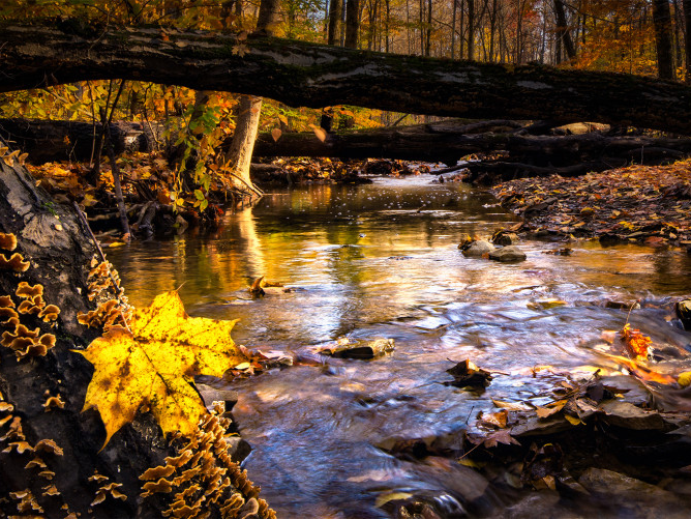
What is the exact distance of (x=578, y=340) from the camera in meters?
3.02

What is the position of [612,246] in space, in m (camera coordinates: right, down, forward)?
(3.02, -0.15, 5.85)

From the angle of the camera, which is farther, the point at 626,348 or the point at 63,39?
the point at 63,39

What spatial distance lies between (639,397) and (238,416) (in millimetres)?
1763

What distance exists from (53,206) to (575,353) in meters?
2.61

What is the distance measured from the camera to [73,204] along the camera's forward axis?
3.98 ft

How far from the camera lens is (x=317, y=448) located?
2.05 meters

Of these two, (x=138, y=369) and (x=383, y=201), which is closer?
(x=138, y=369)

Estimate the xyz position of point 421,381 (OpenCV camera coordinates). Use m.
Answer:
(0.37, 0.60, 2.55)

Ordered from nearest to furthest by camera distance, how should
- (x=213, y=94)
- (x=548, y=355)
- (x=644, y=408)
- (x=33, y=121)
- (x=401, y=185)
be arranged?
(x=644, y=408)
(x=548, y=355)
(x=213, y=94)
(x=33, y=121)
(x=401, y=185)

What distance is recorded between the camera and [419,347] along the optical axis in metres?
3.00

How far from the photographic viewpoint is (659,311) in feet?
11.2

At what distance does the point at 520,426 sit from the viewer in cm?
196

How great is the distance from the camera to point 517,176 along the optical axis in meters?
13.6

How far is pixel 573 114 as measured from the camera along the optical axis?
5071 millimetres

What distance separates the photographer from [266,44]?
4.46m

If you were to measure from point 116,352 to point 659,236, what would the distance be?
637 cm

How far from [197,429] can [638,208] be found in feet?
25.0

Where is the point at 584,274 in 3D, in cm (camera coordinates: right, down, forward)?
(208, 13, 450)

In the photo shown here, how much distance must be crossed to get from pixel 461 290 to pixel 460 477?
8.08 ft

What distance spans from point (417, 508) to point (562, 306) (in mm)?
2430

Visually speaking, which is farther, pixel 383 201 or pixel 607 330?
pixel 383 201

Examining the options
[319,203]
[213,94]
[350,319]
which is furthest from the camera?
[319,203]
